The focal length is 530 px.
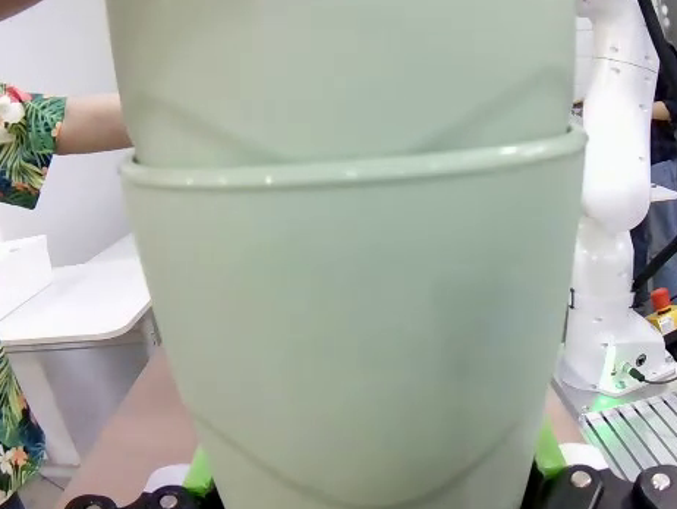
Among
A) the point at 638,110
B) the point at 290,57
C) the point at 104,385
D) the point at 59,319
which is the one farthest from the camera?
the point at 104,385

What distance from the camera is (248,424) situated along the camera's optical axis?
0.253ft

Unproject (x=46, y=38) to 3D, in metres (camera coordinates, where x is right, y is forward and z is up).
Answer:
(-1.337, 2.034, 0.984)

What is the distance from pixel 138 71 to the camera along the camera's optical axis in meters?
0.063

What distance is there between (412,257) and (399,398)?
0.021 metres

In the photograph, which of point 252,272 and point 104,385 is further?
point 104,385

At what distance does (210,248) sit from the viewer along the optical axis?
2.56 inches

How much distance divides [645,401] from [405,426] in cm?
88.0

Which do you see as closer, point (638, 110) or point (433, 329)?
point (433, 329)

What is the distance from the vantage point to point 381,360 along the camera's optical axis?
0.068 metres

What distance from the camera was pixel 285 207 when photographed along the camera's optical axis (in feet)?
0.197

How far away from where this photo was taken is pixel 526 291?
7.0 cm

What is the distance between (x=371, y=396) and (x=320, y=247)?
0.075 feet

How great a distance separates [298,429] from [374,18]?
0.056 metres

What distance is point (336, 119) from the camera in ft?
0.190

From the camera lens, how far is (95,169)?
2.483 m

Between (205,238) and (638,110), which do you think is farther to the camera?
(638,110)

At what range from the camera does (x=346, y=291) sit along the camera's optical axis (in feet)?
0.209

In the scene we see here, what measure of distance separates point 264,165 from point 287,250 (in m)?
0.010

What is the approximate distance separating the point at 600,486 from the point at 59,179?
2.446 m

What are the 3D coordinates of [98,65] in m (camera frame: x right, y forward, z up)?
(-1.319, 2.594, 1.040)

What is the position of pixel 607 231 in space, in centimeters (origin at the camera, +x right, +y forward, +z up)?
(41.3, 74.5, 3.6)

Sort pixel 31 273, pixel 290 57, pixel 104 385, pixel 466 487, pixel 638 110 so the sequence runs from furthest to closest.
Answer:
pixel 104 385
pixel 31 273
pixel 638 110
pixel 466 487
pixel 290 57
